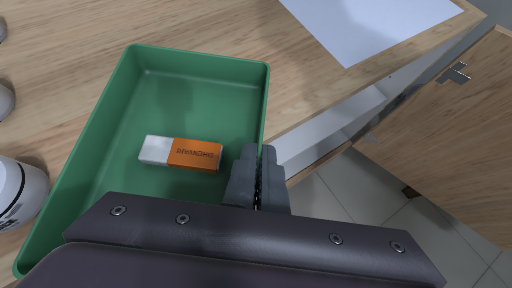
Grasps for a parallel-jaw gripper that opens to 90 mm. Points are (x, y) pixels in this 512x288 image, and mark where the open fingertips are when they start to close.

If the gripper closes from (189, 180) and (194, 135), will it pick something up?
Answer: Yes

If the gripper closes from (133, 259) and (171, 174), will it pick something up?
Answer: No

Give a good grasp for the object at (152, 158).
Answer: [[177, 183], [191, 131]]

